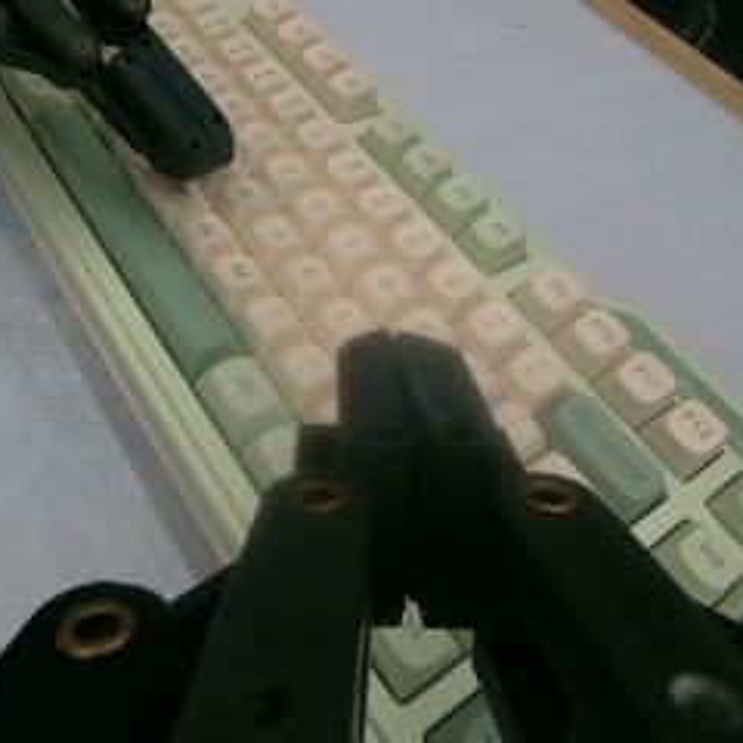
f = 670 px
How much distance separates the camera from the keyboard? Round it. Tell me briefly. Answer: 21 centimeters, roughly.
the depth at the green space bar? Round it. Tell me briefly. Answer: About 18 centimeters.
What's the spatial distance between the keyboard at [342, 239] and the green space bar at [202, 342]? Round it. Tell me briefly. Answer: Roughly 6 centimeters.
